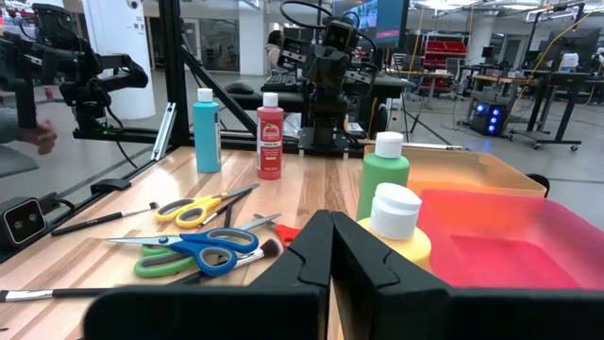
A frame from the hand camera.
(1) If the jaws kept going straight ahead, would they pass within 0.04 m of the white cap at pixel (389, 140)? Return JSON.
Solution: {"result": false}
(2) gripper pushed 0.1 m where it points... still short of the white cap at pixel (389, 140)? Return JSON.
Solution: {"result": true}
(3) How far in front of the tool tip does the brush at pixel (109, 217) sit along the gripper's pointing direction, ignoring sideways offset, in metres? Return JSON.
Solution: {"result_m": 0.288}
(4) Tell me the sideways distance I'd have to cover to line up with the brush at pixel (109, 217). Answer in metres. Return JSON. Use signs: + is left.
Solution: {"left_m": 0.287}
